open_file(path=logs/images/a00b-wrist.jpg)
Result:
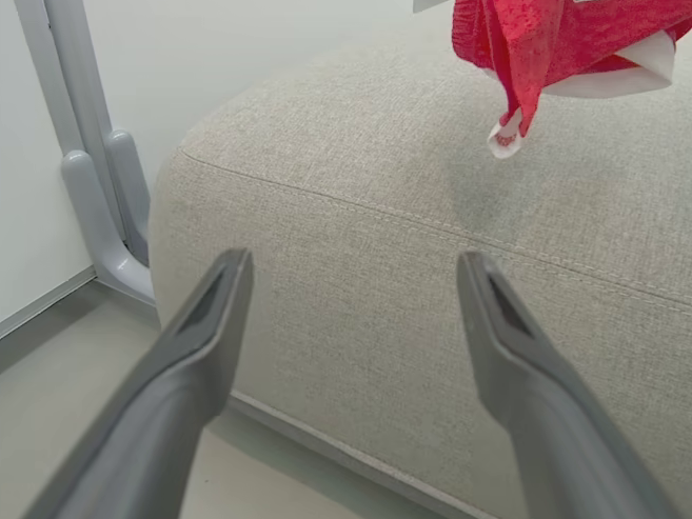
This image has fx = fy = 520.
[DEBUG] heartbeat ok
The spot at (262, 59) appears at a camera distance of 87.8 centimetres.
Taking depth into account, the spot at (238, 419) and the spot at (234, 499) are 9.4 centimetres apart.
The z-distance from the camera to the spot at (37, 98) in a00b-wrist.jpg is 55.4 centimetres.
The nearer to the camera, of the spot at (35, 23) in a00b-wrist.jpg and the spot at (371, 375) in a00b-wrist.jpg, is the spot at (371, 375) in a00b-wrist.jpg.
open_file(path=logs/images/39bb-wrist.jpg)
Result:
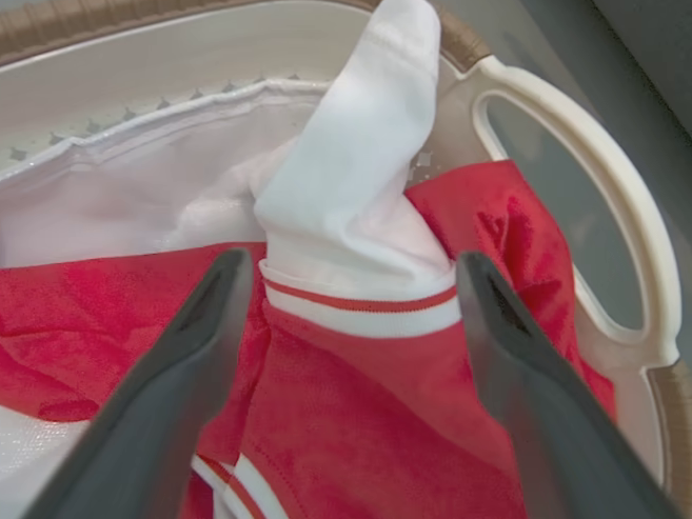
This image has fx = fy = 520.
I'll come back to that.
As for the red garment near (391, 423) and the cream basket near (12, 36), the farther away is the red garment.
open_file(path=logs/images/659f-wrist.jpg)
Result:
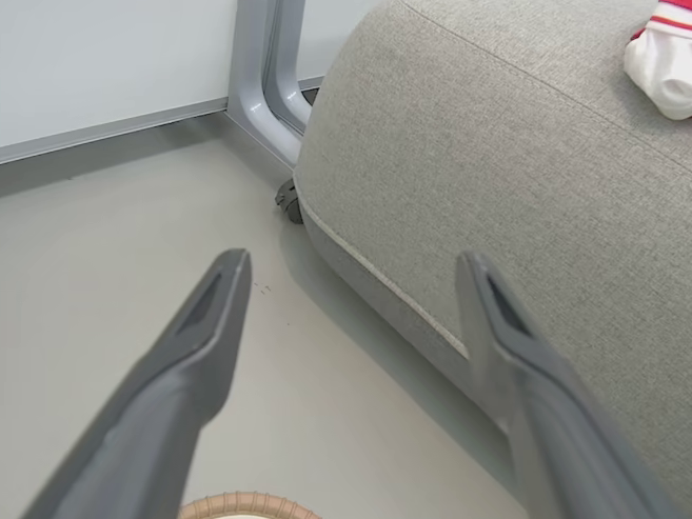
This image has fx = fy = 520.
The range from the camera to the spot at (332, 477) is 45.7 centimetres.
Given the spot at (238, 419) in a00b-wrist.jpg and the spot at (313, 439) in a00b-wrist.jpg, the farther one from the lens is the spot at (238, 419) in a00b-wrist.jpg.
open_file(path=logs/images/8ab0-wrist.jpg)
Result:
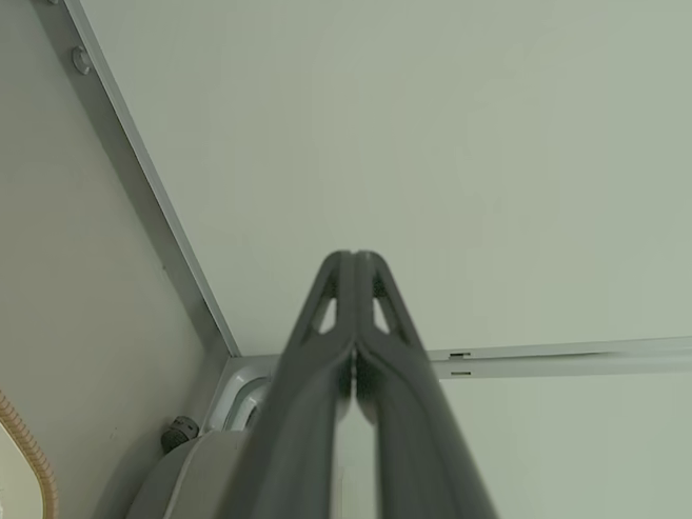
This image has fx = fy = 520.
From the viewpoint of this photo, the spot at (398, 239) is 76.3 centimetres away.
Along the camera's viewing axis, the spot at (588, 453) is 103.3 centimetres out.
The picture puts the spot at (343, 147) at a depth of 68.1 centimetres.
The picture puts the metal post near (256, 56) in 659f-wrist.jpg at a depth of 65.3 centimetres.
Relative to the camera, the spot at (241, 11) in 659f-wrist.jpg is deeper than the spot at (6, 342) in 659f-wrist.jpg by 14.8 centimetres.
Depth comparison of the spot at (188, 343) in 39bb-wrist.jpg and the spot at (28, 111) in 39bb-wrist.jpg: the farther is the spot at (28, 111) in 39bb-wrist.jpg.
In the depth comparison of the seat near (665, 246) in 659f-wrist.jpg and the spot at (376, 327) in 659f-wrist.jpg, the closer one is the seat near (665, 246) in 659f-wrist.jpg.
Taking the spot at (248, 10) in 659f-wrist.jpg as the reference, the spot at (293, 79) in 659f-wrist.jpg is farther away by 13.1 centimetres.
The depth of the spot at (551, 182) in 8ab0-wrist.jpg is 67.3 centimetres.
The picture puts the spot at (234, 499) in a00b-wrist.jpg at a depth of 51.6 centimetres.
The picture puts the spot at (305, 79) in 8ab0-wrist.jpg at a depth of 62.7 centimetres.
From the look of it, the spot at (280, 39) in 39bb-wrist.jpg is 17.1 centimetres from the camera.
